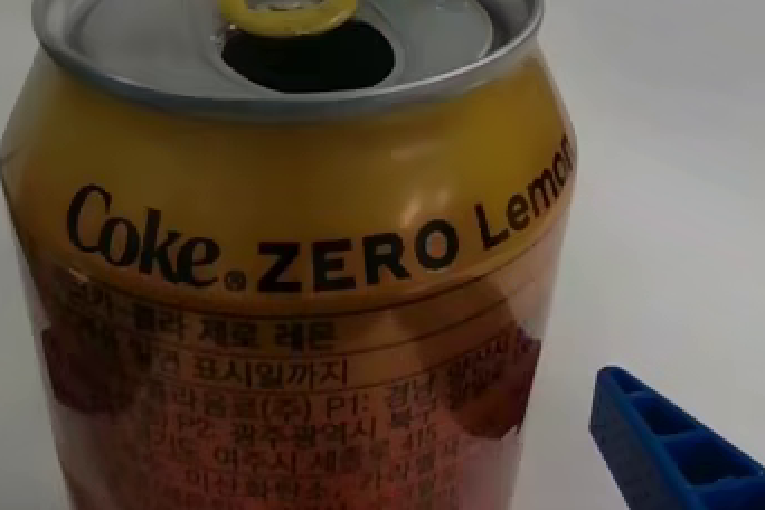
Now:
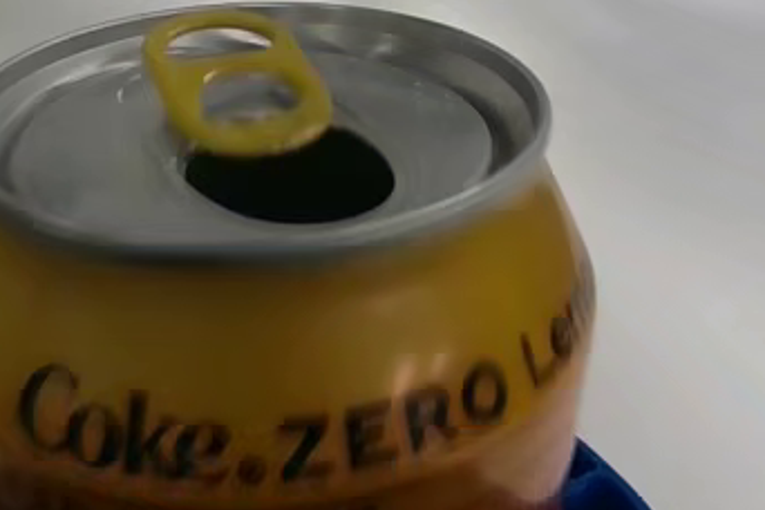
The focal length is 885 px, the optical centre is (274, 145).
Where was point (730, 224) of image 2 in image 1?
[687, 126]
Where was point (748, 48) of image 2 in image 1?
out of view
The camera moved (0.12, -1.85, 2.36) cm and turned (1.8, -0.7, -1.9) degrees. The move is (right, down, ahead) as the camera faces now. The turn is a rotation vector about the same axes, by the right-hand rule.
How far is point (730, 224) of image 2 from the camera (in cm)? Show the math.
Match in image 1: (687, 126)
Lens distortion: small
With the camera's turn undone = (687, 126) rotated by (-1.8, 0.7, 1.9) degrees = (700, 168)
Parallax in y = 168 - 224 = -56 px
Pixels from centre = 168 - 145 = 23 px
Depth = (focal length · move down - pixels from centre · move ahead) / parallax = (885 · (-1.85) - 23 · 2.36) / (-56) = (-1637.25 - 54.28) / (-56) = -1691.53 / (-56) = 30.2 cm
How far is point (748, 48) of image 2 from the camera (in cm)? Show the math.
Match in image 1: out of view, so can't triangulate
Estimated depth ≈ 42.6 cm
